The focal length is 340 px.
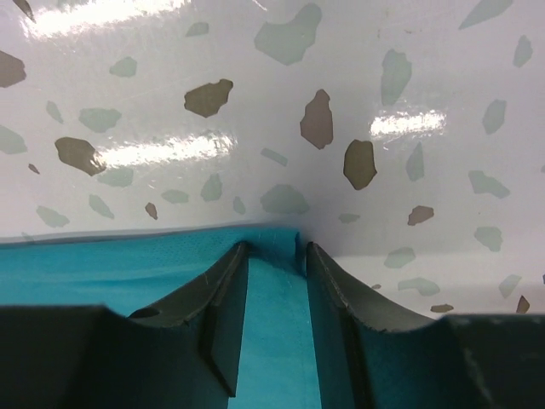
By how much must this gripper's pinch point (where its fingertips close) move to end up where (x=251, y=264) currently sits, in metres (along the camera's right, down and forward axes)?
(-0.011, 0.008, 0.007)

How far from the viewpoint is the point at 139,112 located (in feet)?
0.408

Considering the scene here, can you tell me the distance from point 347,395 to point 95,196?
132 mm

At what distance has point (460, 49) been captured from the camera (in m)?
0.103

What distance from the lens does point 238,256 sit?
122mm

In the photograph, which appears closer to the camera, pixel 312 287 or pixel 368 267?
pixel 312 287

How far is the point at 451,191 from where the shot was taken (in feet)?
0.423

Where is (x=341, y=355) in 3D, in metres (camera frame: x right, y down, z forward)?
(0.012, 0.029, 0.066)

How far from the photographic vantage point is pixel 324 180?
132mm

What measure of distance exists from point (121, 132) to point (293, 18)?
77 mm

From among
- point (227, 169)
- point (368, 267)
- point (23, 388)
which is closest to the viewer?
point (23, 388)

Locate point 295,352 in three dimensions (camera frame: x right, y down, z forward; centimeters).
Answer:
(0.9, 8.1, 18.9)

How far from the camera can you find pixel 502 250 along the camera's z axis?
5.57 inches

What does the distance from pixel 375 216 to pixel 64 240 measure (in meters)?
0.149

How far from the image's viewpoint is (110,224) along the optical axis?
15.5 centimetres

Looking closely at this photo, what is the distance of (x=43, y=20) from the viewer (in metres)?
0.110

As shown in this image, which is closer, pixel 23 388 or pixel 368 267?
pixel 23 388

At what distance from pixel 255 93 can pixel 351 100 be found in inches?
1.30

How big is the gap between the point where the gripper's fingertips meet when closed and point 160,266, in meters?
0.057

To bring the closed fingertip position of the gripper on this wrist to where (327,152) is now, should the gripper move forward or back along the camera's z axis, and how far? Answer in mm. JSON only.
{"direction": "back", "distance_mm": 24}

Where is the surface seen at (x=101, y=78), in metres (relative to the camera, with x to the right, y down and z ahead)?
(-0.064, -0.047, 0.119)

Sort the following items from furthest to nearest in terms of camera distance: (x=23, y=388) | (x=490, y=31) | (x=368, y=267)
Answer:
(x=368, y=267), (x=490, y=31), (x=23, y=388)

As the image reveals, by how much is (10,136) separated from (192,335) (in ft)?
0.445

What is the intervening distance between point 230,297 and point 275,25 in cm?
8.4

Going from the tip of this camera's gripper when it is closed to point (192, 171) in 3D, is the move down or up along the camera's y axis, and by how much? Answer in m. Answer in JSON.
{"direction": "up", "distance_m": 0.033}

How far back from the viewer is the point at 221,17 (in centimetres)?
10.4

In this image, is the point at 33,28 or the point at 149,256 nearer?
the point at 33,28
